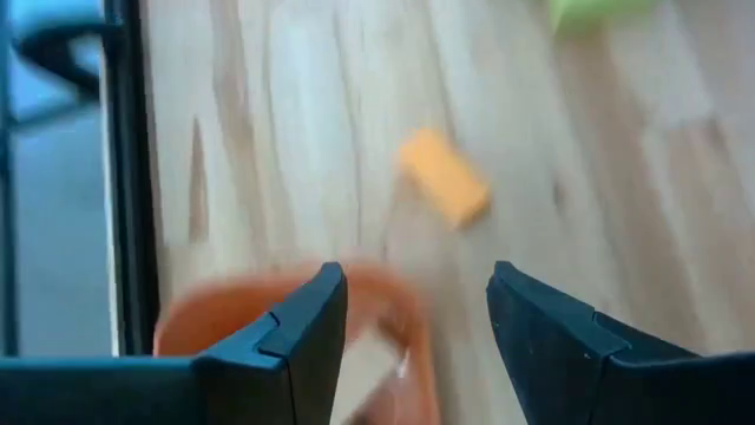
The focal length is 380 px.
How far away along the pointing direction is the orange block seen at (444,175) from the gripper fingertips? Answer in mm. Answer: about 133 mm
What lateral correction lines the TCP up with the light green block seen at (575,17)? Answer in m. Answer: right: 0.123 m
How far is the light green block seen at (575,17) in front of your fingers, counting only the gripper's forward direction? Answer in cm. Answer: about 19.7 cm
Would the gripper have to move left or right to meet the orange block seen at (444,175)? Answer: right
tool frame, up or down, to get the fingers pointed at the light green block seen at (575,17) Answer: up
